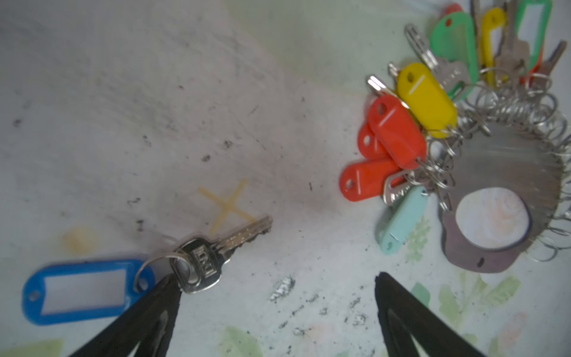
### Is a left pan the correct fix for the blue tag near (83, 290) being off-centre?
Yes.

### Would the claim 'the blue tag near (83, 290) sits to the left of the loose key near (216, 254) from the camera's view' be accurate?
Yes.

